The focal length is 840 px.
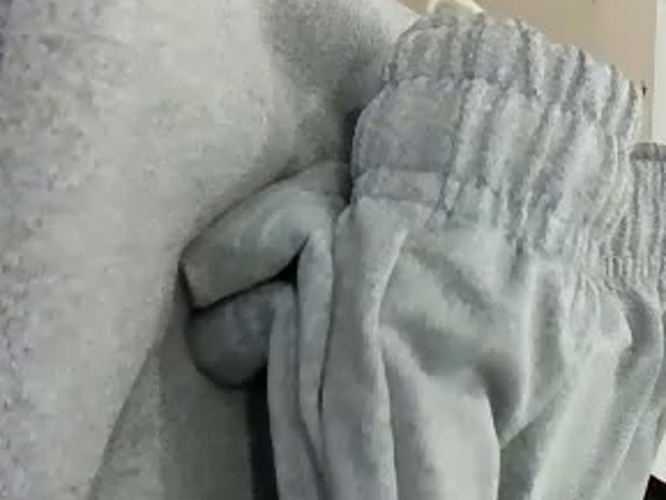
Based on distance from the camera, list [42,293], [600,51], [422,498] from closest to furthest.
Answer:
[42,293], [422,498], [600,51]

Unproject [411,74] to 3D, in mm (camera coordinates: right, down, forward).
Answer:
(13, -29, 135)

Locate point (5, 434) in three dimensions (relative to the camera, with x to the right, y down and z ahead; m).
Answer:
(-0.037, 0.021, 0.088)

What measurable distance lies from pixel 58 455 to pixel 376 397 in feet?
0.139

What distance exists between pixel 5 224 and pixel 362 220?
54mm

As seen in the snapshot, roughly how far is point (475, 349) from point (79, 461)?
0.058 m

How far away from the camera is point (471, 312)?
0.398ft

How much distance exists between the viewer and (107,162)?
91 mm

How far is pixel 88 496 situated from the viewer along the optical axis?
0.324 feet

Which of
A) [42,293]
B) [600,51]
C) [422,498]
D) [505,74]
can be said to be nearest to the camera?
[42,293]

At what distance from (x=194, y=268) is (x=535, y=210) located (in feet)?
0.175

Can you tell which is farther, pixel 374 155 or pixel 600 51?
pixel 600 51

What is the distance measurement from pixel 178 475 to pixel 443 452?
0.128 feet

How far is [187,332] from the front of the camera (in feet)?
0.402

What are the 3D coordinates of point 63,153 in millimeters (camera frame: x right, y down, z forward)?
(-29, -10, 86)

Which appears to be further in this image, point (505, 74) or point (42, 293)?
point (505, 74)

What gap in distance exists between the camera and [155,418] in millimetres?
116

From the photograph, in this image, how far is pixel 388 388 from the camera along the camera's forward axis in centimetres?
11.3

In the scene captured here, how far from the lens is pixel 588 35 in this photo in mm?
450

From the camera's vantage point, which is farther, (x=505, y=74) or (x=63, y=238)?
(x=505, y=74)

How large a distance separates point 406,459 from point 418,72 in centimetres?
6.2

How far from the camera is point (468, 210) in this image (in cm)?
12.7

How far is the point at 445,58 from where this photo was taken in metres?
0.132
